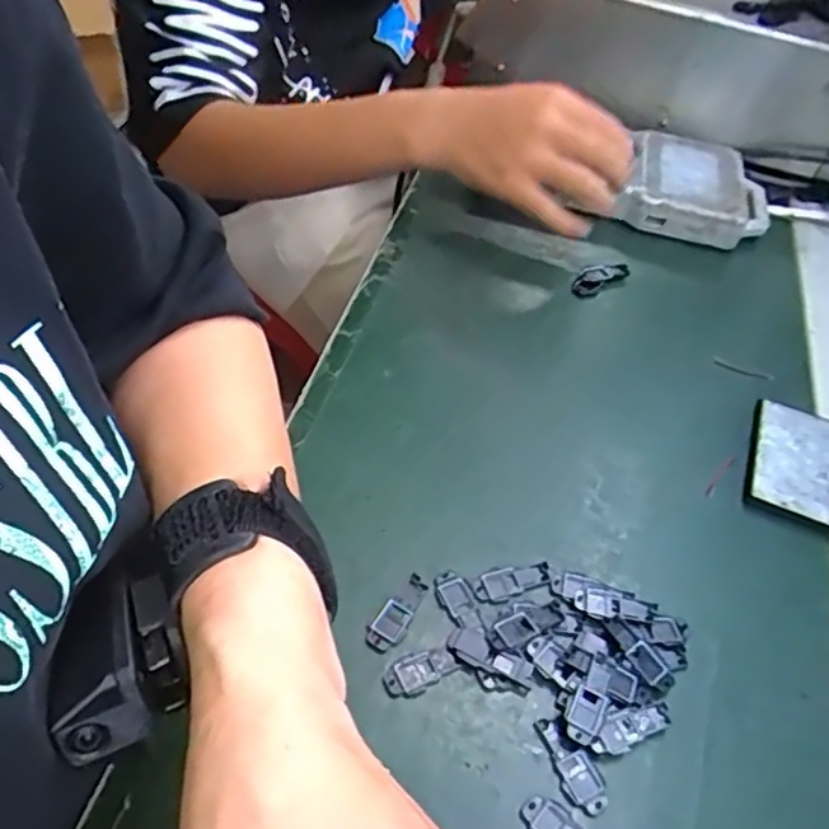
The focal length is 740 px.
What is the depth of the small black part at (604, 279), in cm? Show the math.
Endpoints: (571, 293), (624, 264)
Actual size ≈ 4.3 cm
Apparent size = √((624 − 571)² + (293 − 264)²) = 60 px
Distance from the camera = focal length × actual size / apparent size = 740 × 4.3 / 60 = 53.0 cm
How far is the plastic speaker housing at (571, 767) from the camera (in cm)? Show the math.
Endpoints: (544, 718), (598, 815)
Actual size ≈ 4.6 cm
Apparent size = √((598 − 544)² + (815 − 718)²) = 111 px
Distance from the camera = focal length × actual size / apparent size = 740 × 4.6 / 111 = 30.7 cm
